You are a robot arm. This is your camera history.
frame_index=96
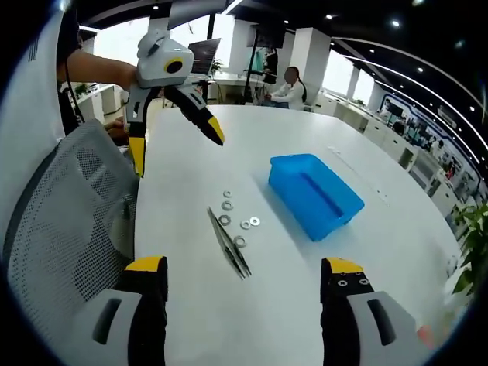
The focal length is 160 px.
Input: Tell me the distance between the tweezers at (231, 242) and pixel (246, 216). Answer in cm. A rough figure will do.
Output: 5 cm
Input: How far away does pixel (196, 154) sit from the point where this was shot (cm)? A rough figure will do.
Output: 37 cm
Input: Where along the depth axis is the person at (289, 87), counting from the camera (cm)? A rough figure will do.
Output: 205 cm
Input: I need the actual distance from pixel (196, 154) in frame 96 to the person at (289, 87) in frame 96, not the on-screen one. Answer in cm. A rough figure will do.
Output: 229 cm
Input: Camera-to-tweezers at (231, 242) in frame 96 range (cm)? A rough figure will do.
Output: 22 cm
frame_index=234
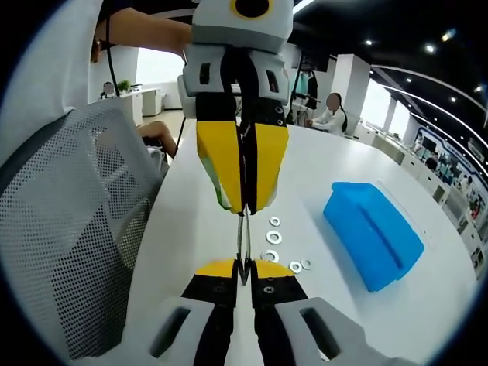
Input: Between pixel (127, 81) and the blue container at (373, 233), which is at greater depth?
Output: pixel (127, 81)
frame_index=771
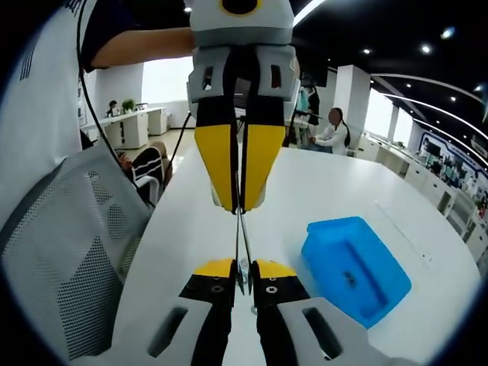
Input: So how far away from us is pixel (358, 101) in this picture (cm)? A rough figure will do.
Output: 305 cm
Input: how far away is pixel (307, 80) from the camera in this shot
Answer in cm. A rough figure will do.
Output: 154 cm
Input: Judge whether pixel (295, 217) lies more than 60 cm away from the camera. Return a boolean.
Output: false
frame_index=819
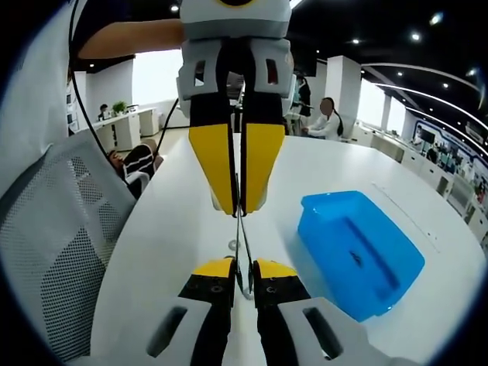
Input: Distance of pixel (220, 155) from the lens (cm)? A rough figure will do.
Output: 8 cm
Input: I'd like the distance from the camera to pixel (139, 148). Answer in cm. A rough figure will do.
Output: 82 cm
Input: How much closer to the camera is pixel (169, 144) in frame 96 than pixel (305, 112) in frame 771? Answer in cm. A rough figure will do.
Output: 130 cm
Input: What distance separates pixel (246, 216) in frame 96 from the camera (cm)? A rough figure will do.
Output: 26 cm
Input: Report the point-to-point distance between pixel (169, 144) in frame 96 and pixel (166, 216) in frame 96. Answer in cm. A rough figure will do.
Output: 23 cm
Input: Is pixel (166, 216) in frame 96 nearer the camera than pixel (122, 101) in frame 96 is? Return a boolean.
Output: true
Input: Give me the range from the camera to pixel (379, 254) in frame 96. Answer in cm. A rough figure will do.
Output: 21 cm
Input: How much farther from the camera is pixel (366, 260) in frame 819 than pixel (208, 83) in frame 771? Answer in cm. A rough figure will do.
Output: 6 cm
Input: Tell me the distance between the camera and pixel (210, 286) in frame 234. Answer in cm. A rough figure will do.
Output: 7 cm
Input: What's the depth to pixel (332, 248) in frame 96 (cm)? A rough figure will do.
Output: 22 cm
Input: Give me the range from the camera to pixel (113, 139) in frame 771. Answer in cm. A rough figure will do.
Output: 266 cm
